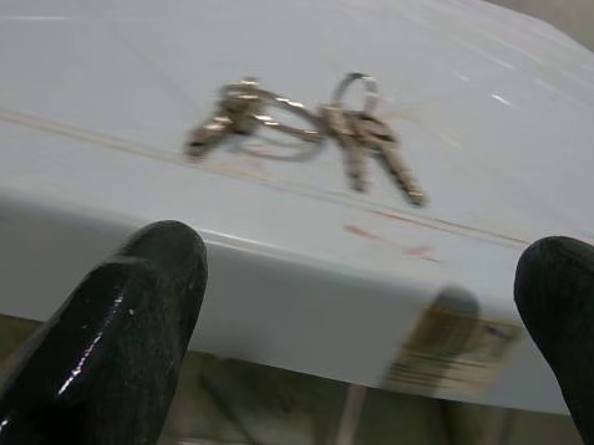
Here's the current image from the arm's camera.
How far from the camera would you say the point at column 194, row 25 is?
Answer:
approx. 25.5 centimetres
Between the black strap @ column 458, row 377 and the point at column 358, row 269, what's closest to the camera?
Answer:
black strap not found
